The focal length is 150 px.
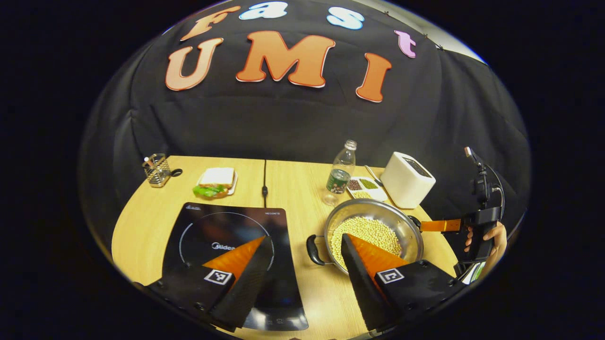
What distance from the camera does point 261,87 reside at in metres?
0.488

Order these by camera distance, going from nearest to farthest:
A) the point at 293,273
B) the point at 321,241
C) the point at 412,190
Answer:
the point at 293,273, the point at 321,241, the point at 412,190

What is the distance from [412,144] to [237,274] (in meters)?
0.998

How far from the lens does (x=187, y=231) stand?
0.238 metres

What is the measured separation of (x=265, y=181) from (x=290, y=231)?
23.4 cm

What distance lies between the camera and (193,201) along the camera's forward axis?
380 mm

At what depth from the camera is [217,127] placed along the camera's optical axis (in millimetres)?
564

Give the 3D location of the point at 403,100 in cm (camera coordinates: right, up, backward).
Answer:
(52.0, 41.0, -55.3)

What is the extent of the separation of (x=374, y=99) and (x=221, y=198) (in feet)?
2.461

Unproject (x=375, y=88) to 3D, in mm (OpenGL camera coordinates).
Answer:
(330, 422, -517)

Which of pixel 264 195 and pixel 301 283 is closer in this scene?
pixel 301 283

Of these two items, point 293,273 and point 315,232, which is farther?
point 315,232

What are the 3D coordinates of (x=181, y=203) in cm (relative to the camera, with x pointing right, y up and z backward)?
(-38.1, -11.4, -35.9)

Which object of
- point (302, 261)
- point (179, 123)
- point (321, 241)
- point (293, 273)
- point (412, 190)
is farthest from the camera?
point (179, 123)

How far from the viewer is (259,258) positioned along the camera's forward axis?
4.01 inches

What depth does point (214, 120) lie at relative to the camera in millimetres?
540

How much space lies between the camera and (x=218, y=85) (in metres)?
0.448

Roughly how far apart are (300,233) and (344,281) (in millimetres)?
181

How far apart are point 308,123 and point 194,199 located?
546 millimetres

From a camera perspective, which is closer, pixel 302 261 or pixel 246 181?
pixel 302 261

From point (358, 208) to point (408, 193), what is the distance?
0.232 meters

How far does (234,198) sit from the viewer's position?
43.0 cm

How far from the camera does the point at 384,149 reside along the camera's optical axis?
0.735m
